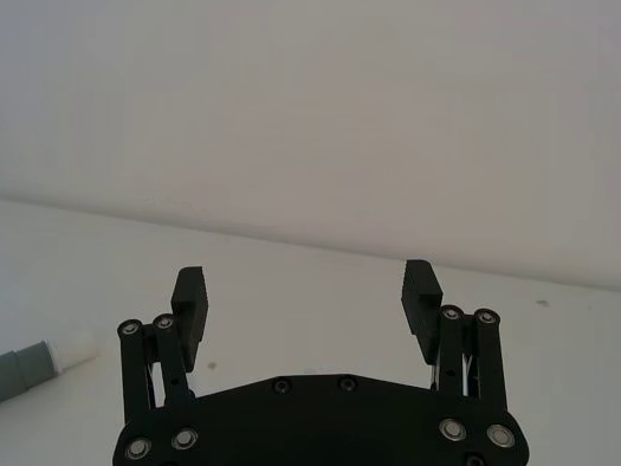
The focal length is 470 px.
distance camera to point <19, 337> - 30 centimetres
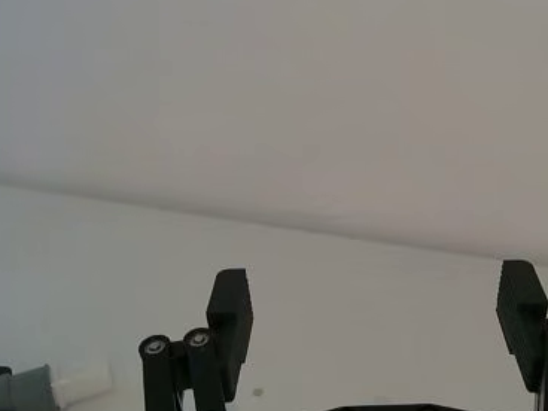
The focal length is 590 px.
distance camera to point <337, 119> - 39 centimetres
